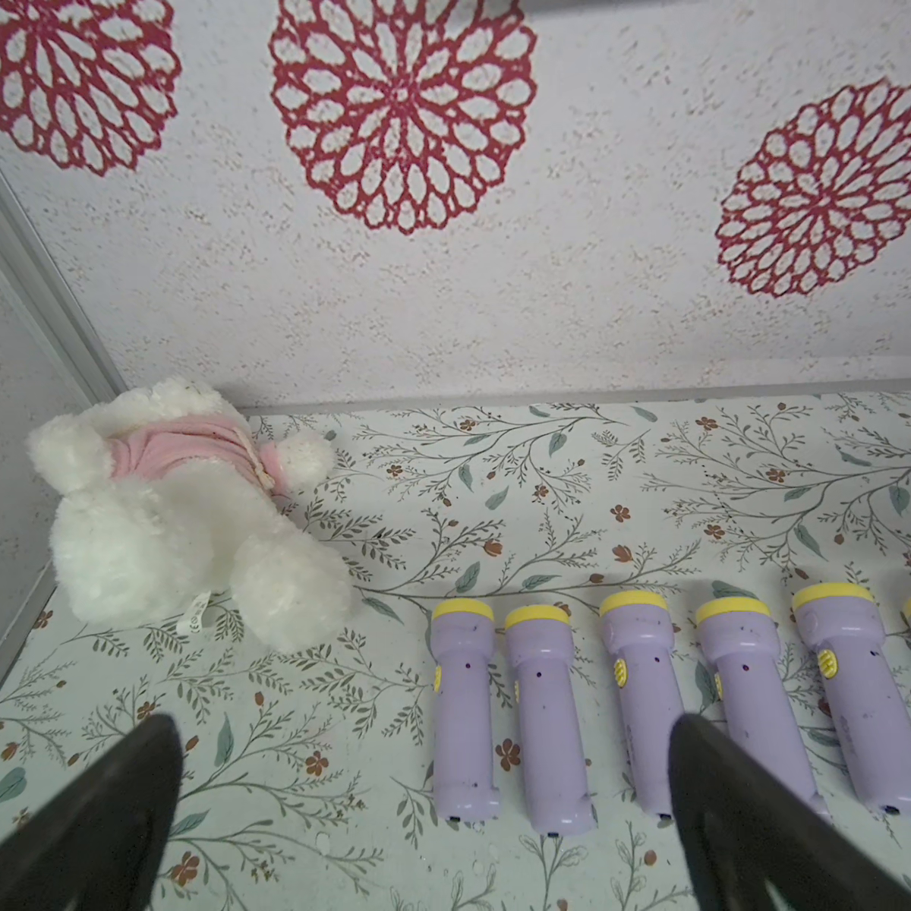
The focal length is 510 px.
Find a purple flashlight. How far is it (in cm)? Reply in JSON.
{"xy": [539, 634], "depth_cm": 33.6}
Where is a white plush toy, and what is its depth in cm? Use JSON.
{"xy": [170, 529], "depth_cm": 27.9}
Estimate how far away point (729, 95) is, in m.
0.386
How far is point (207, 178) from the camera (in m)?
0.451
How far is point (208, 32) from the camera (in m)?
0.379
